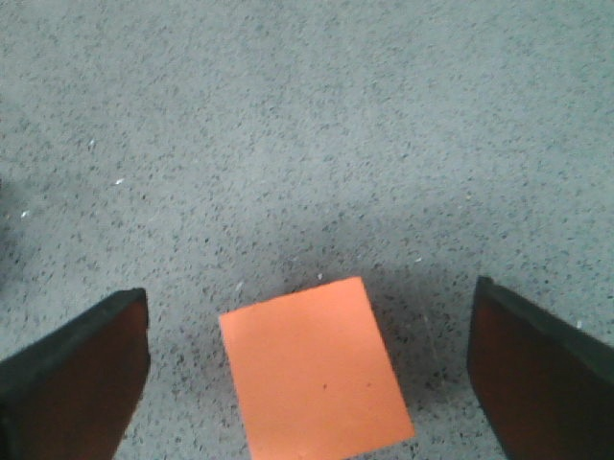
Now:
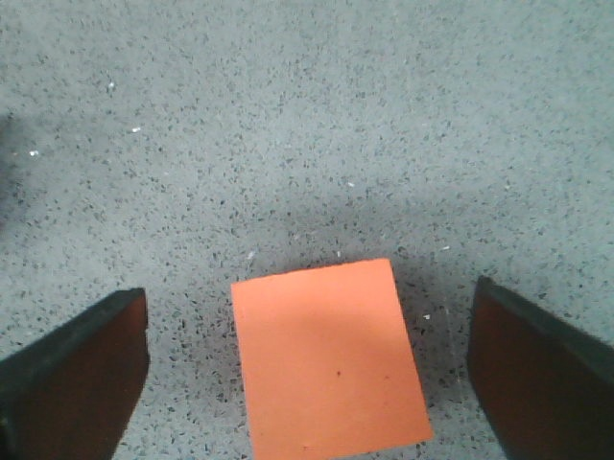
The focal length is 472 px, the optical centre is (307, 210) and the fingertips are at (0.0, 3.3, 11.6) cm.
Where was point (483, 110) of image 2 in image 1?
[438, 129]
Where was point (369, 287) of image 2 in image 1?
[345, 304]
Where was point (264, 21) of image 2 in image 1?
[228, 68]
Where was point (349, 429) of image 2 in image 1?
[339, 436]
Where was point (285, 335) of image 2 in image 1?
[273, 357]
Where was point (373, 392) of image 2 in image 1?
[358, 400]
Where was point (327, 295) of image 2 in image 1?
[308, 316]
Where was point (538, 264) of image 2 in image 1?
[505, 265]
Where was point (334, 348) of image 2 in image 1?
[319, 363]
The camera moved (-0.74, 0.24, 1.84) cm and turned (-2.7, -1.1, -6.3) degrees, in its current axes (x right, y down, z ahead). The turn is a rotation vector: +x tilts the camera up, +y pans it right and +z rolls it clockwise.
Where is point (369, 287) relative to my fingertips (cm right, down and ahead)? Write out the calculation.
In image 1: (345, 304)
Lens distortion: small
With the camera's turn undone = (345, 304) rotated by (2.7, 1.1, 6.3) degrees = (344, 285)
Disparity in x = 344 - 369 = -25 px
Pixels from centre = 344 - 307 = 37 px
Depth = (focal length * move right - pixels from centre * move ahead) / disparity = (472 * (-0.74) - 37 * 1.84) / (-25) = (-349.28 - 68.08) / (-25) = -417.36 / (-25) = 16.7 cm
Right of the camera = (x - centre x) * depth / focal length = (369 - 307) * 16.7 / 472 = 2.2 cm
Down from the camera = (y - centre y) * depth / focal length = (287 - 210) * 16.7 / 472 = 2.7 cm
From the fingertips = (right, down, depth) - fingertips = (2.2, 2.7, 16.7) - (0.0, 3.3, 11.6) = (2.2, -0.6, 5.1) cm
Between the fingers? no
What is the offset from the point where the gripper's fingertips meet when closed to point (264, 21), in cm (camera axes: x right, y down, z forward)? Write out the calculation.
In image 1: (228, 68)
Lens distortion: small
With the camera's turn undone = (228, 68) rotated by (2.7, 1.1, 6.3) degrees = (254, 36)
Disparity in y = 36 - 21 = 15 px
Pixels from centre = 36 - 210 = -174 px
Depth = (focal length * move down - pixels from centre * move ahead) / disparity = (472 * 0.24 - (-174) * 1.84) / 15 = (113.28 - (-320.16)) / 15 = 433.44 / 15 = 28.9 cm
Right of the camera = (x - centre x) * depth / focal length = (264 - 307) * 28.9 / 472 = -2.6 cm
Down from the camera = (y - centre y) * depth / focal length = (21 - 210) * 28.9 / 472 = -11.6 cm
From the fingertips = (right, down, depth) - fingertips = (-2.6, -11.6, 28.9) - (0.0, 3.3, 11.6) = (-2.6, -14.9, 17.3) cm
Between the fingers? no
